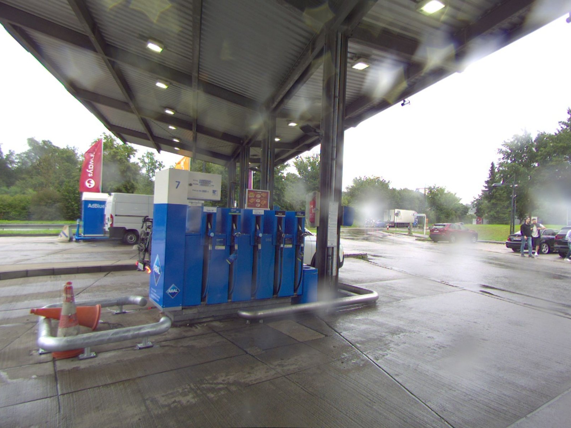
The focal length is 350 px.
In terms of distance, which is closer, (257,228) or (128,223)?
(257,228)

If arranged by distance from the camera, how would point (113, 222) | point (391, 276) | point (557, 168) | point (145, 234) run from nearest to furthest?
point (145, 234), point (391, 276), point (113, 222), point (557, 168)

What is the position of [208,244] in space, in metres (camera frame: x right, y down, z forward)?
(-1.08, 0.41, 4.85)

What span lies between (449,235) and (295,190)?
34.0 metres

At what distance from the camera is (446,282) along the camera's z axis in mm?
8219

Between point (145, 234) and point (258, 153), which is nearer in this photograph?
point (145, 234)

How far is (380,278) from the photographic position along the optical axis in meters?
8.64

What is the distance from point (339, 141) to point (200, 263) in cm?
342

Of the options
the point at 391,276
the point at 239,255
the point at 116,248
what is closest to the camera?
the point at 239,255

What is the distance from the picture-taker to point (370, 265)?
1080 centimetres

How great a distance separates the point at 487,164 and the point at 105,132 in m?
49.1

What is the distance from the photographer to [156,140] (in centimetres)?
2067

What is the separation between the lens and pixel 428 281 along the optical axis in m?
8.30

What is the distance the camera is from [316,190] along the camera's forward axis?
635 cm

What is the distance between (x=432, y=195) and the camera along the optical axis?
7908cm

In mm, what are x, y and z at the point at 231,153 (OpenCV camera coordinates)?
(-3513, -3758, 22438)

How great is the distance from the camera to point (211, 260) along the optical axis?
4.88 m

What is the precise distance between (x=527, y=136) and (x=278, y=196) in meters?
35.9

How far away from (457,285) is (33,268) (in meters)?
9.61

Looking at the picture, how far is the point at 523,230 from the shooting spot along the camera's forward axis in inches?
713

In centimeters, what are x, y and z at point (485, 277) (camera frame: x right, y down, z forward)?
(519, 159, 937)

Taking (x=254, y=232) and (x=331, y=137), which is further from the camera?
(x=331, y=137)

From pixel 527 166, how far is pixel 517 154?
359 cm
